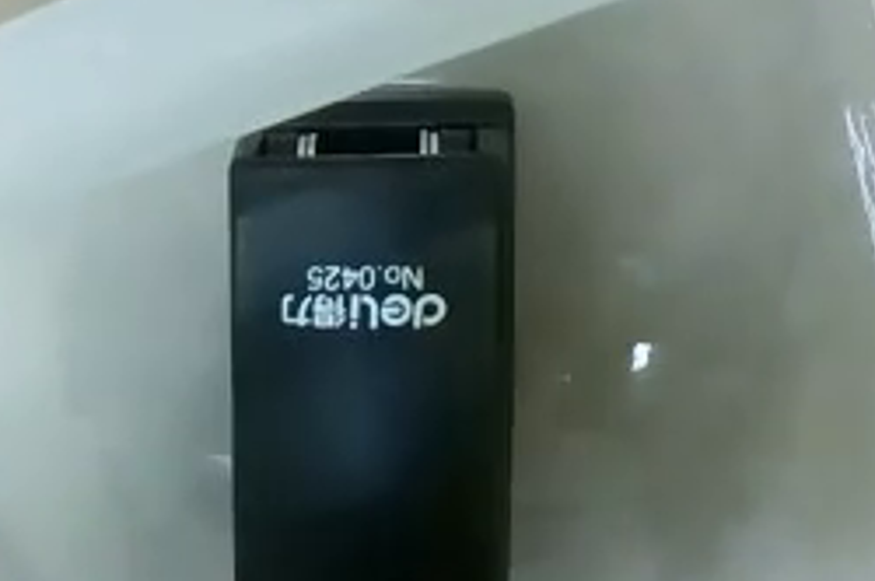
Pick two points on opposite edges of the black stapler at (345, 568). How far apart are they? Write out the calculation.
True size: about 2.7 cm
Edges: (236, 568), (509, 568)
Size in pixels = 509 - 236 = 273 px
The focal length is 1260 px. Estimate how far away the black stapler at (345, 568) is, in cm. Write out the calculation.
Distance from the camera = focal length * true size / size in pixels = 1260 * 2.7 / 273 = 12.5 cm
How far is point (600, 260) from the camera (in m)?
0.16
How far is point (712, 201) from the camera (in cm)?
15.7
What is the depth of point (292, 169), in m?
0.13
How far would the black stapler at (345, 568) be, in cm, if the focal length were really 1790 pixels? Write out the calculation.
Distance from the camera = focal length * true size / size in pixels = 1790 * 2.7 / 273 = 17.7 cm
